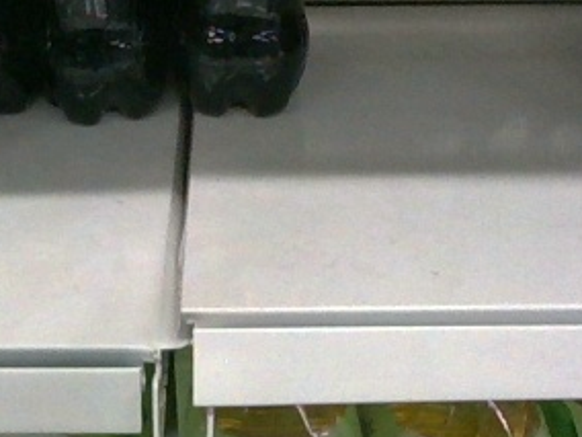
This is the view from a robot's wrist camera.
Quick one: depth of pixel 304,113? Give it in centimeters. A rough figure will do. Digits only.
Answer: 47
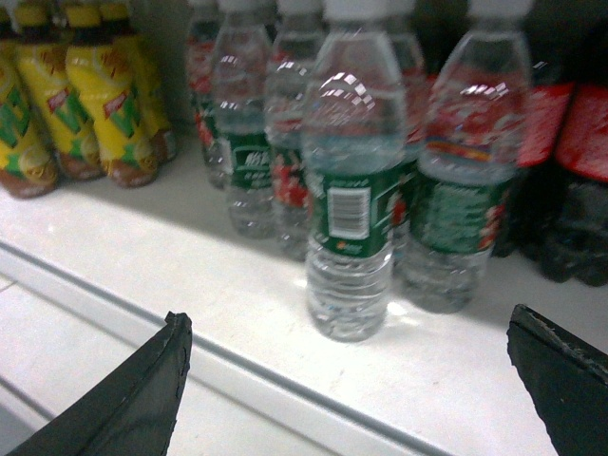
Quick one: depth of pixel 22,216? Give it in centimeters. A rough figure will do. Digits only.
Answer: 44
